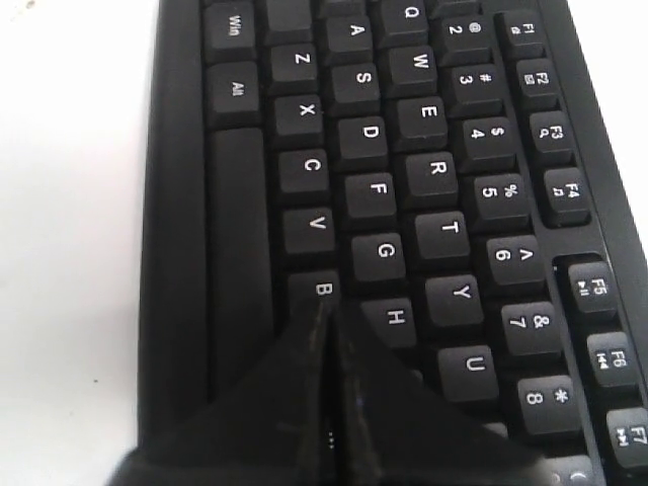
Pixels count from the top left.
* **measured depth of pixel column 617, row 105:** 0.175 m.
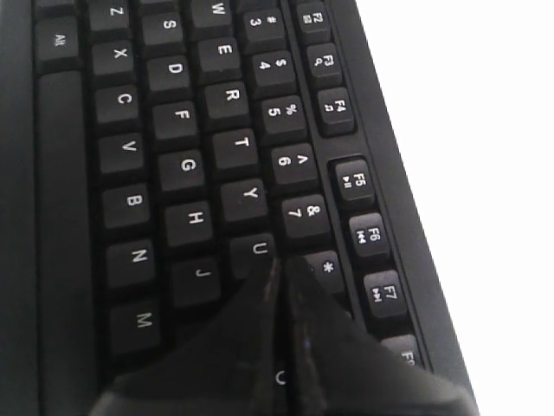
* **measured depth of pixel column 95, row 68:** 0.155 m.
